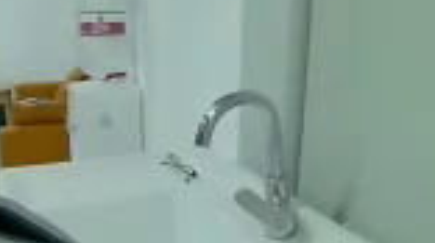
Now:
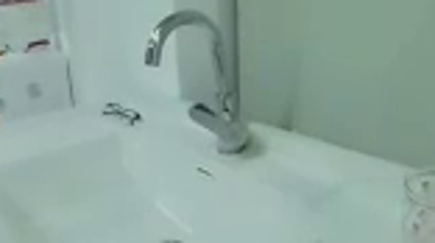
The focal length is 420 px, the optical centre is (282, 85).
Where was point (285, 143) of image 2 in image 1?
[334, 237]
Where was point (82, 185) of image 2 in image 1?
[130, 237]
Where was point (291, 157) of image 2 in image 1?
out of view
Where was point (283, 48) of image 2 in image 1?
[348, 125]
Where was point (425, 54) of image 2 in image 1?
out of view
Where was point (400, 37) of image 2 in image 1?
out of view
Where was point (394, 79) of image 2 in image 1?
out of view
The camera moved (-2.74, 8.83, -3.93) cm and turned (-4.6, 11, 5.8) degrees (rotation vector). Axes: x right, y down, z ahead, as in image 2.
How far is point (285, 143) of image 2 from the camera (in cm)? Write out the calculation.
In image 1: (334, 237)
Lens distortion: too large to triangulate
Depth: about 72.4 cm
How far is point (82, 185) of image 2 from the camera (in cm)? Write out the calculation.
In image 1: (130, 237)
Lens distortion: too large to triangulate
Depth: about 84.5 cm
